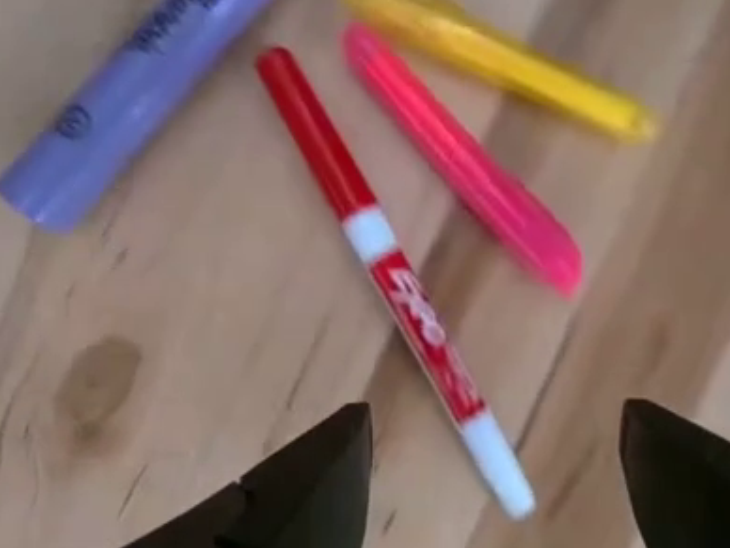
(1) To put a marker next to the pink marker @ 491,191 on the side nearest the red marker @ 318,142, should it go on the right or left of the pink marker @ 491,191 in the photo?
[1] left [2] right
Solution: 1
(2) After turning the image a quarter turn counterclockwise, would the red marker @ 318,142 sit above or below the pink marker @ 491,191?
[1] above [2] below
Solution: 2
